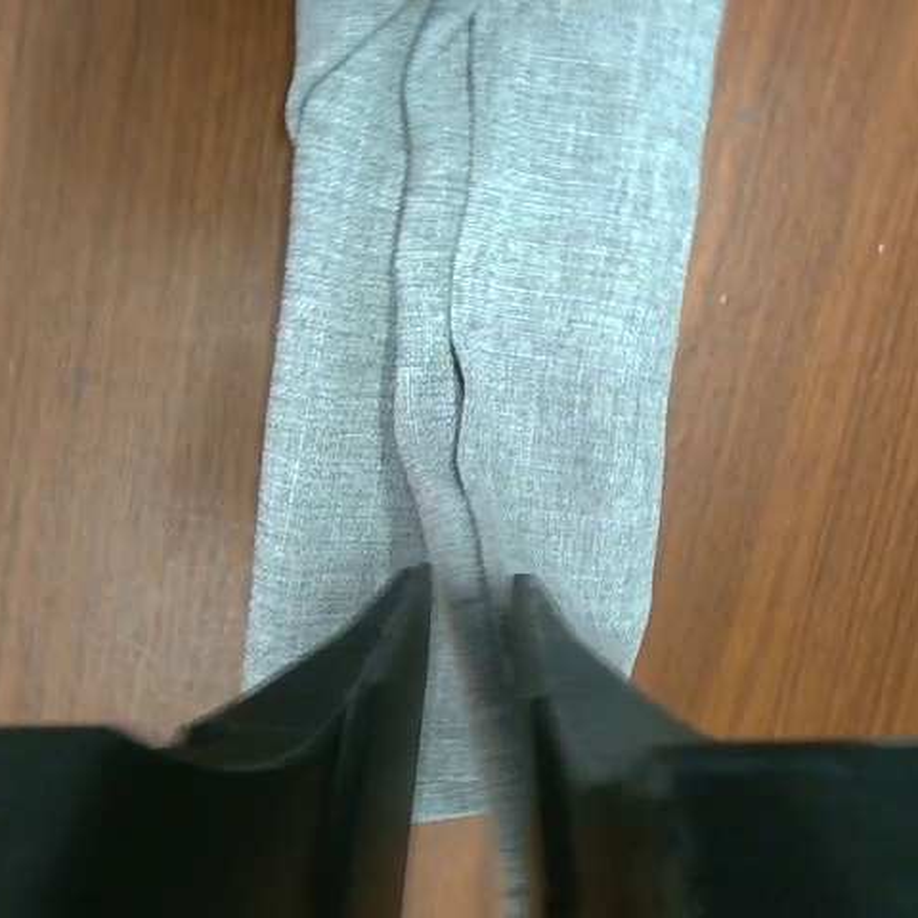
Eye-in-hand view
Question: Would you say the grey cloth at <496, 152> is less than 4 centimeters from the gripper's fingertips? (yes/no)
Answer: No.

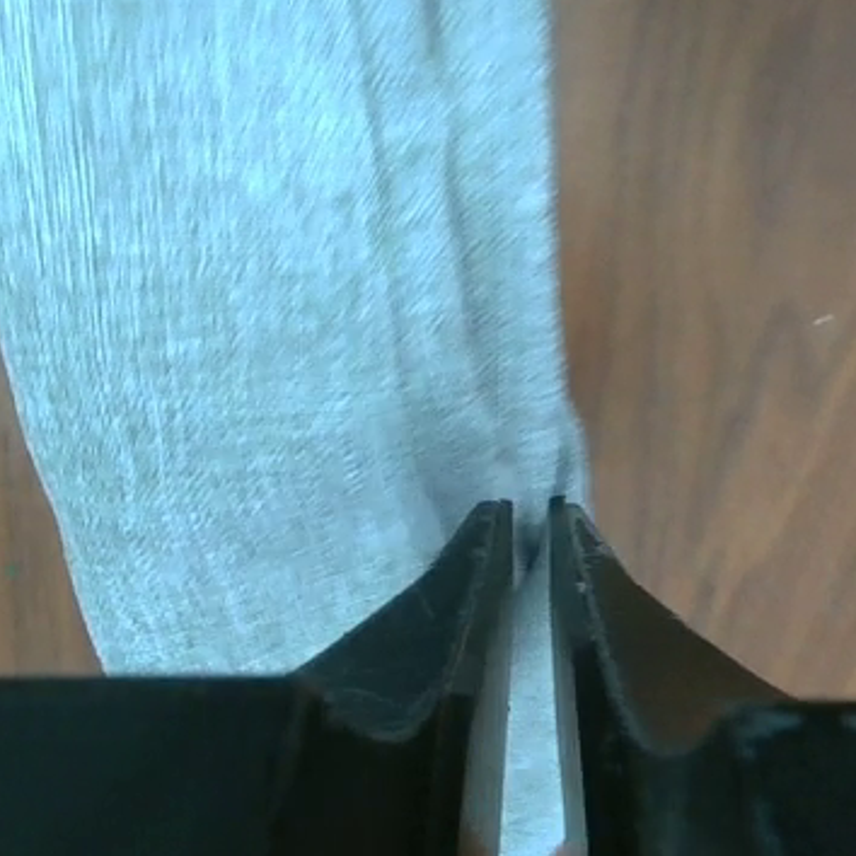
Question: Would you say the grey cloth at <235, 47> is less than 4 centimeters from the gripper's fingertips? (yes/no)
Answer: No.

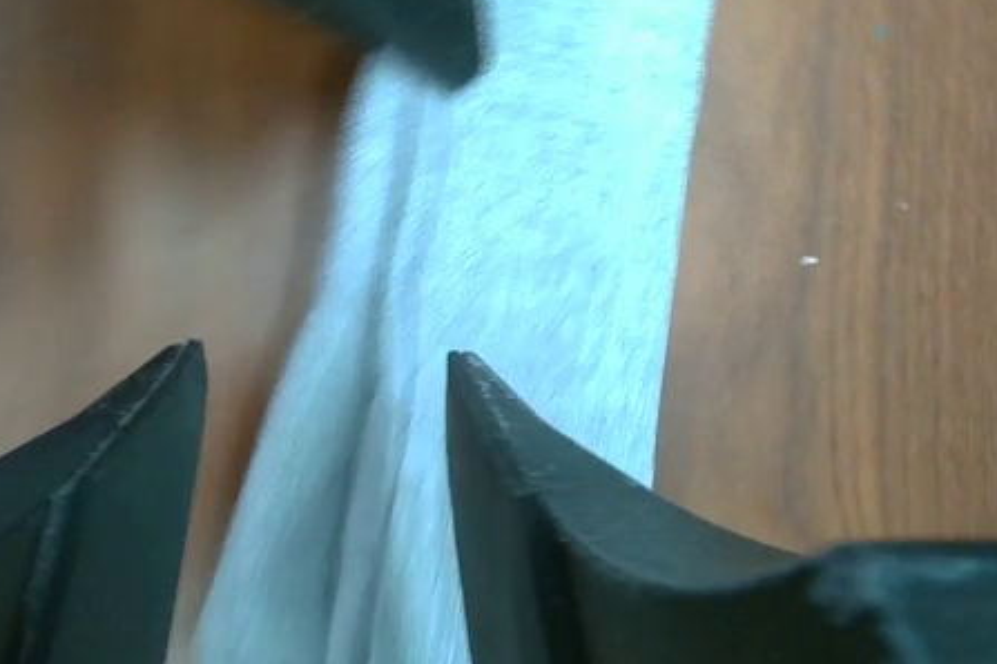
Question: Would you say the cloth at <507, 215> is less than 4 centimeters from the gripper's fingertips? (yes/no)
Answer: No.

